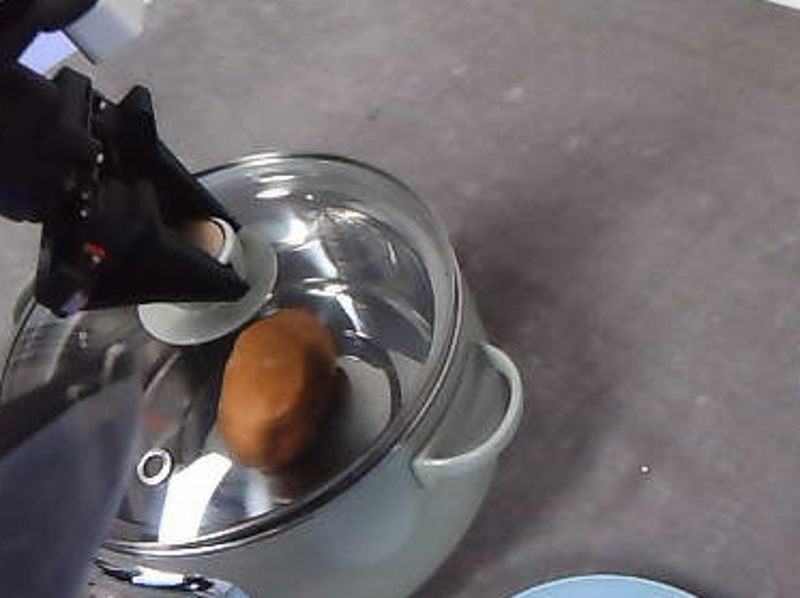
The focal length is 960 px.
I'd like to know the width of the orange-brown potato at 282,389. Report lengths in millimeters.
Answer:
Approx. 65mm.
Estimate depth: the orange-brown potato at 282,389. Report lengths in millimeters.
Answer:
Approx. 509mm.
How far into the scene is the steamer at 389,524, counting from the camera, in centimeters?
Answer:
Approx. 46cm.
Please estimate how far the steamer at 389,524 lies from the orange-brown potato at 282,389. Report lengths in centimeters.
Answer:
Approx. 10cm.
